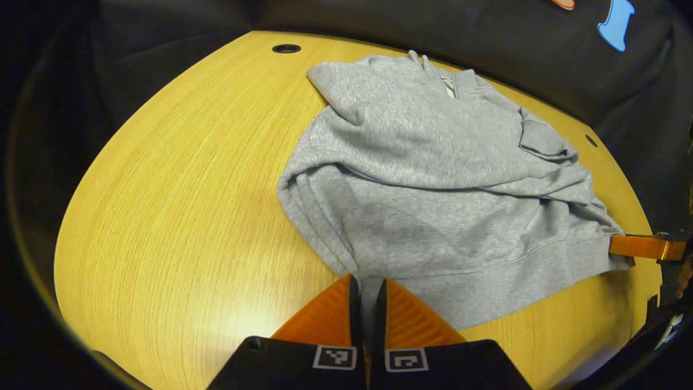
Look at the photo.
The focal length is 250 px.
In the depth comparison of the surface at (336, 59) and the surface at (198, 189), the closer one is the surface at (198, 189).
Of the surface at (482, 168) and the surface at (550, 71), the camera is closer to the surface at (482, 168).
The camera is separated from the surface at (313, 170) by 19 cm.
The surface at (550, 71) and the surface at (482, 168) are 49 cm apart.
